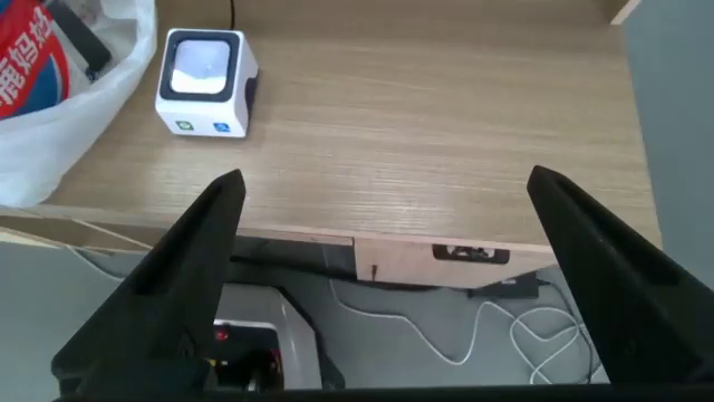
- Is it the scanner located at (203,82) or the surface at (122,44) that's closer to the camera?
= scanner located at (203,82)
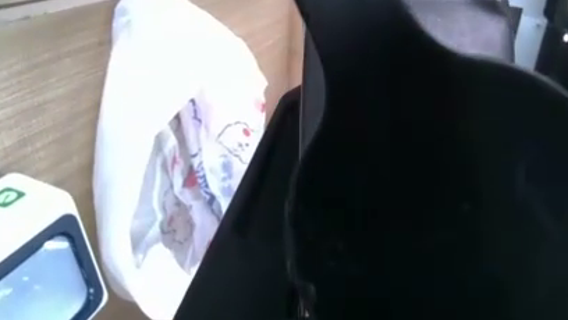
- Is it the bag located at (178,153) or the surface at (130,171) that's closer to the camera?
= surface at (130,171)
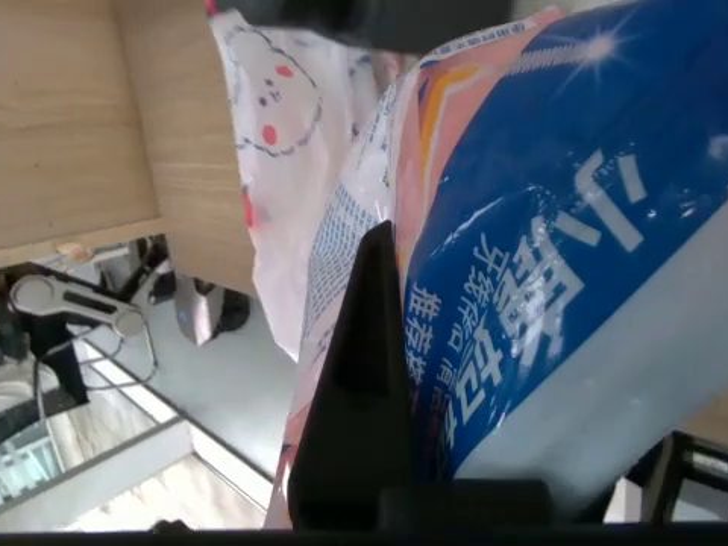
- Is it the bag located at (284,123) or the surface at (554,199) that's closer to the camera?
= surface at (554,199)
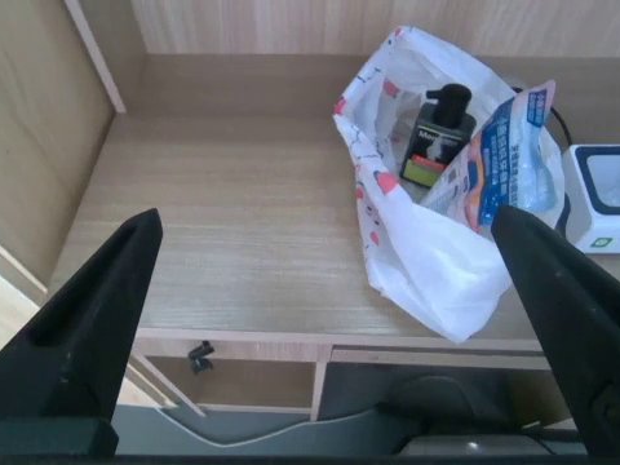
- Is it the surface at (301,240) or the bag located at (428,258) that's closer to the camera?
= bag located at (428,258)
